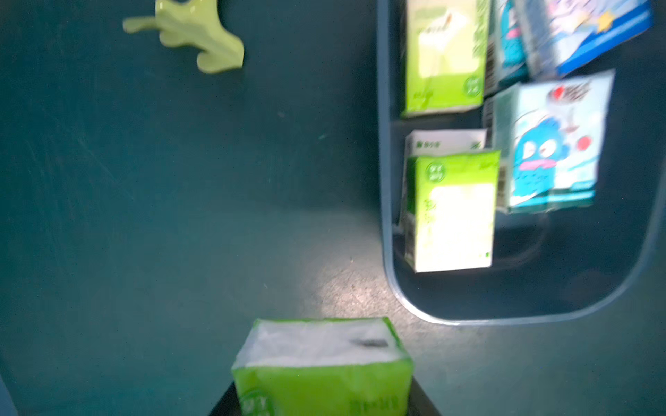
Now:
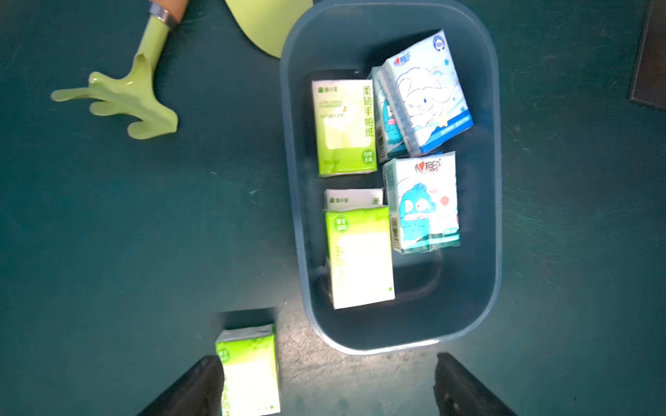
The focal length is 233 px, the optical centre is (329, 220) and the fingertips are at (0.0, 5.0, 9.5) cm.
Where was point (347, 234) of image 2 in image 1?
[442, 184]
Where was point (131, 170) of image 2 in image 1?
[200, 110]
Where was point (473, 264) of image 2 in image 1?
[603, 232]
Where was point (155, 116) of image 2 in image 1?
[221, 47]
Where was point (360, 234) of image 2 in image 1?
[459, 185]
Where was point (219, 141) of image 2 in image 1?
[287, 76]
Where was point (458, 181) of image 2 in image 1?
[610, 114]
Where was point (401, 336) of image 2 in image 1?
[484, 309]
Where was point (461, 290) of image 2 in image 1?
[574, 264]
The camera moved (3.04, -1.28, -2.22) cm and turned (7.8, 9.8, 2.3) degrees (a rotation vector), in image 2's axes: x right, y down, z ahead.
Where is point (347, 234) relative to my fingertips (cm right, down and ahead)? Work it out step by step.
In image 1: (442, 184)
Lens distortion: small
With the camera's turn undone = (442, 184) rotated by (-7.8, -9.8, -2.3) degrees = (394, 214)
Parallax in x = 394 - 347 = 47 px
Pixels from centre = 394 - 329 = 65 px
Depth = (focal length * move right - pixels from centre * move ahead) / parallax = (233 * 3.04 - 65 * (-2.22)) / 47 = (708.32 - (-144.3)) / 47 = 852.62 / 47 = 18.1 cm
Right of the camera = (x - centre x) * depth / focal length = (347 - 329) * 18.1 / 233 = 1.4 cm
Down from the camera = (y - centre y) * depth / focal length = (234 - 220) * 18.1 / 233 = 1.1 cm
Offset = (right, down, depth) - fingertips = (1.4, 1.1, 18.1) - (0.0, 5.0, 9.5) = (1.4, -3.9, 8.6) cm
Between the fingers? no
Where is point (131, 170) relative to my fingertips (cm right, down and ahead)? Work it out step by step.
In image 1: (200, 110)
Lens distortion: small, but non-square pixels can throw off triangulation
Depth by eye ≈ 20.6 cm
Right of the camera ≈ -17.4 cm
Down from the camera ≈ -4.2 cm
Offset = (right, down, depth) - fingertips = (-17.4, -4.2, 20.6) - (0.0, 5.0, 9.5) = (-17.4, -9.2, 11.1) cm
Between the fingers? no
